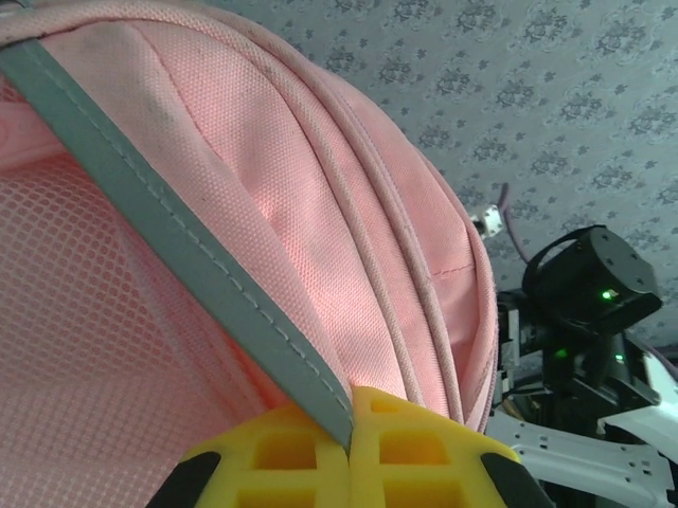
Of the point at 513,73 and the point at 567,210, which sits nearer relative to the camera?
the point at 513,73

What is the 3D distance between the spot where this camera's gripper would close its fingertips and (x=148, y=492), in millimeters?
53

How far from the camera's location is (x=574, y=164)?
0.600 metres

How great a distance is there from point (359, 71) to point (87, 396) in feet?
2.053

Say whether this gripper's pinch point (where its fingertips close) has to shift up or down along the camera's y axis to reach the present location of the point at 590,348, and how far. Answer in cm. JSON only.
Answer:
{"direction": "down", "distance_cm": 3.8}

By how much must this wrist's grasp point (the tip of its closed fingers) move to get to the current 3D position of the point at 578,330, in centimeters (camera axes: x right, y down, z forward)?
(17.5, 2.2, 21.8)

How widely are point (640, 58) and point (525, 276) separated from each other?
0.376 metres

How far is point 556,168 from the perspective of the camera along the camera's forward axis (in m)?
0.613

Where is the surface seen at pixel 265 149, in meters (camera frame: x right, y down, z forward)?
(-0.020, -0.027, 0.106)

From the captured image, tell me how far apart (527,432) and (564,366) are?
0.066 meters

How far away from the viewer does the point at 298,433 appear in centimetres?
7.1

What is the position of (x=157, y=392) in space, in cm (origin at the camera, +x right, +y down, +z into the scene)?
(-4.5, 3.3, 9.9)

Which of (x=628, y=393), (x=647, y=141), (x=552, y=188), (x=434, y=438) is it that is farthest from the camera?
(x=552, y=188)

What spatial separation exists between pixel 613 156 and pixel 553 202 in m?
0.103

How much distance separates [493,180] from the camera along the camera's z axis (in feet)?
2.161

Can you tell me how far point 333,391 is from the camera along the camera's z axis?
70 millimetres

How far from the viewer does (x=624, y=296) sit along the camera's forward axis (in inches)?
11.01

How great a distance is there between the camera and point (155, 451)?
9.9 centimetres

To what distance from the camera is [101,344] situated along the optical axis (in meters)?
0.098

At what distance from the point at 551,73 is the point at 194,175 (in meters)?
0.595

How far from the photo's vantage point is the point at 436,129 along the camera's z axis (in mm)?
644

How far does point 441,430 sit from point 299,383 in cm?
2.5

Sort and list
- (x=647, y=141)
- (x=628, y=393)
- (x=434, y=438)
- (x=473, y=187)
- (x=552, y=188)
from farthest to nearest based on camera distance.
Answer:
(x=473, y=187) > (x=552, y=188) > (x=647, y=141) > (x=628, y=393) > (x=434, y=438)

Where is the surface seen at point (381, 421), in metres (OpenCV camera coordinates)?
(0.007, 0.029, 0.072)

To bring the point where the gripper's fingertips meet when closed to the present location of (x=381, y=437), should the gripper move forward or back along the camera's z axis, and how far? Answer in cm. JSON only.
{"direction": "back", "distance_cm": 2.4}

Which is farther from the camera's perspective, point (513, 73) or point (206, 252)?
point (513, 73)

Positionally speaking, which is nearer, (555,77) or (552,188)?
(555,77)
